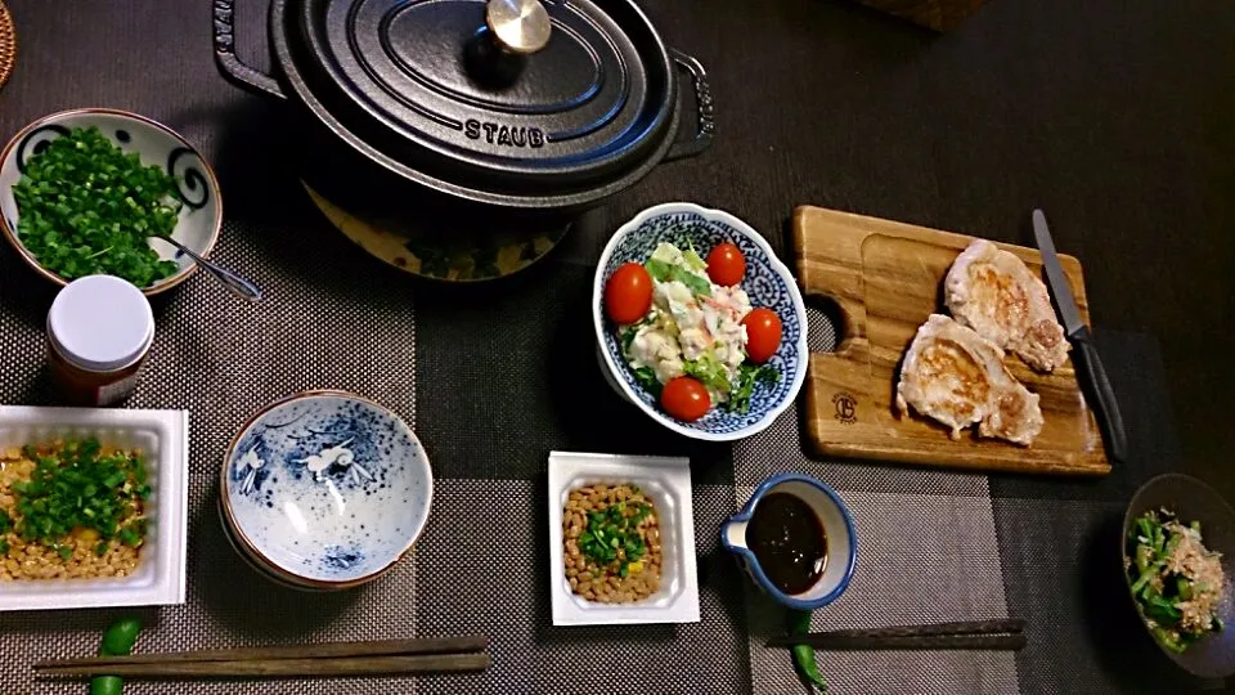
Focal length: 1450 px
distance between the wooden chopstick at pixel [288, 651] and the blue and white patterned salad bowl at pixel [757, 287] (millimetres): 352
estimated 3D distance, the blue speckled rice bowl at pixel [326, 489] to the knife with black handle at pixel [1082, 344] (millimetres): 544
the blue and white patterned salad bowl at pixel [757, 287] width, estimated (millimetres): 148
width of the blue speckled rice bowl at pixel [326, 489] in scene (millimetres): 113
